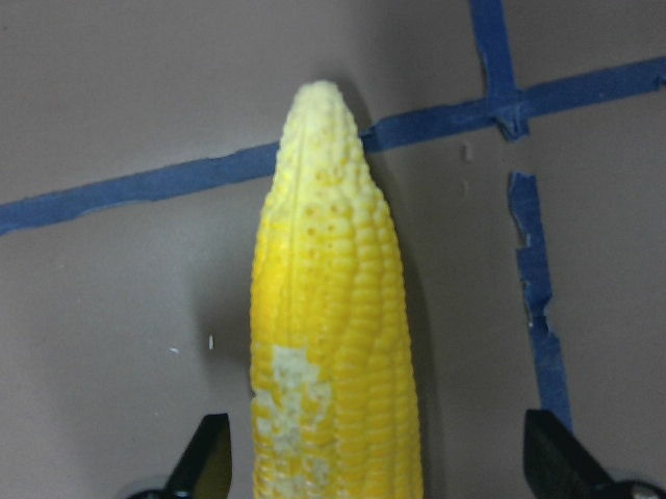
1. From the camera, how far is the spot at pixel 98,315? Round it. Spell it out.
Seventeen centimetres.
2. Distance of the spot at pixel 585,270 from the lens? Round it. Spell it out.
Seventeen centimetres.
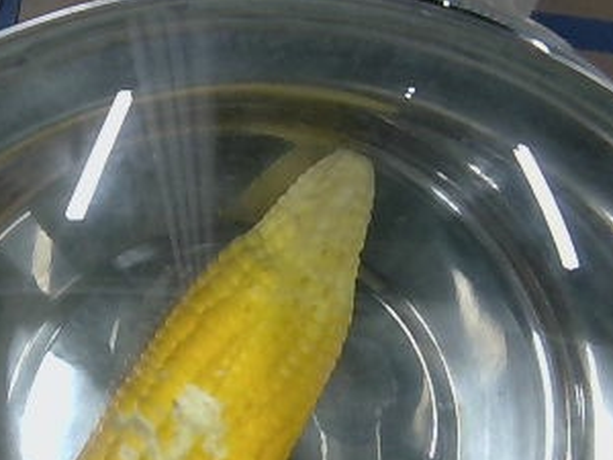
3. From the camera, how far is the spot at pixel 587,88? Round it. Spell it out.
Twenty centimetres.
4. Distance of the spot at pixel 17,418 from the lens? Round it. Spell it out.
Twenty-seven centimetres.
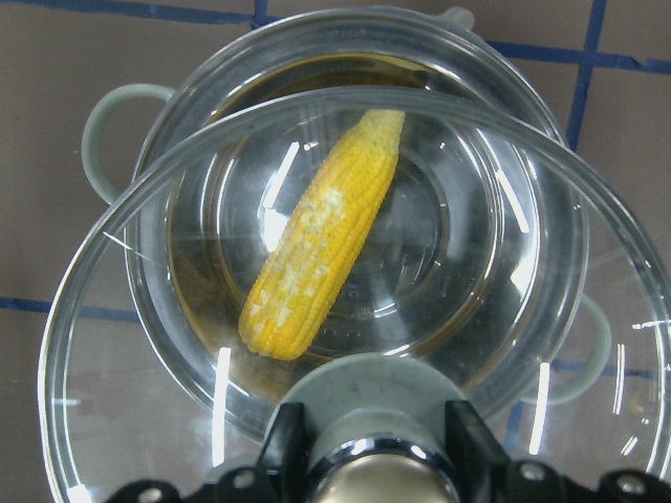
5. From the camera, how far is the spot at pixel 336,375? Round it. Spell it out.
Fifteen centimetres.
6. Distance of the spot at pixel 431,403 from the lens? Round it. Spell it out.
Fourteen centimetres.
